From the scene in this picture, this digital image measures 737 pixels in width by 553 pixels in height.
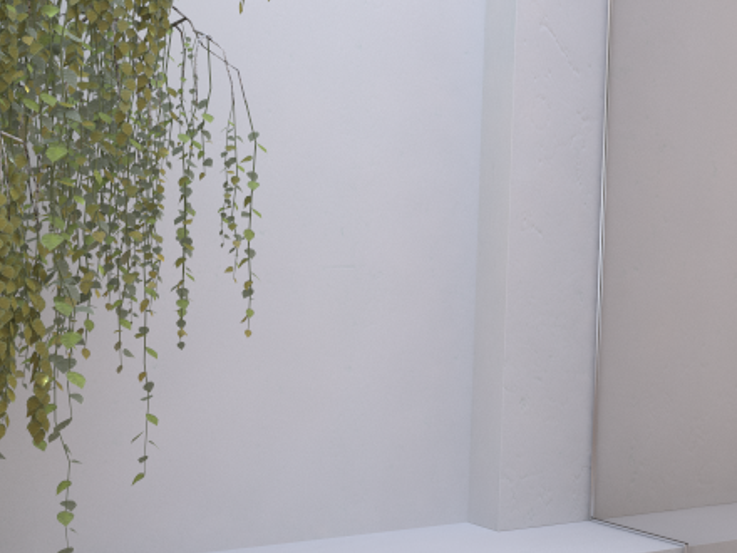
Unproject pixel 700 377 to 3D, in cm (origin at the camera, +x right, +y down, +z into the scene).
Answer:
(84, 27, 374)

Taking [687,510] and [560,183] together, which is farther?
[560,183]

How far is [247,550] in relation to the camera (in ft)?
13.3

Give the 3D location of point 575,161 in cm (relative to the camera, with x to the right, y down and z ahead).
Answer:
(56, -33, 420)

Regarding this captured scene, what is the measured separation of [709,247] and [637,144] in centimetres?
47

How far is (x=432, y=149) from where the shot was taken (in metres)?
4.24

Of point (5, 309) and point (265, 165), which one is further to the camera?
point (265, 165)

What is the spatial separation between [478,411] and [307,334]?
1.73ft

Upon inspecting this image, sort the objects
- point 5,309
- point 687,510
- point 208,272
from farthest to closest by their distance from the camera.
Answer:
point 208,272 > point 687,510 > point 5,309

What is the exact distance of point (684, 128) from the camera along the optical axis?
12.6 feet

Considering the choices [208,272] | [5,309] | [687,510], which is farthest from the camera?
[208,272]

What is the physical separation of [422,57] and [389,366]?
2.85 ft

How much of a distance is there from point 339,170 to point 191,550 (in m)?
1.05

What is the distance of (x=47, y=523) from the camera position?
3.91m

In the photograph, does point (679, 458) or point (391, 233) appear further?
point (391, 233)

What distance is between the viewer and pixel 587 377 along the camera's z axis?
13.9 ft

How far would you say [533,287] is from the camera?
13.6 feet

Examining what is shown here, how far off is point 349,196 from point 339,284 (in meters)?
0.24

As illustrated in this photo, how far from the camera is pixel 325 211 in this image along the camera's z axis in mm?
4136

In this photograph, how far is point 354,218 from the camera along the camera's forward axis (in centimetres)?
416

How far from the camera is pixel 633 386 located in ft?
13.3

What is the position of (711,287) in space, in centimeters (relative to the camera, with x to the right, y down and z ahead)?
(85, 3, 371)

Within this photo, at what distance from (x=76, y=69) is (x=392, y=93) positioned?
1.51 meters
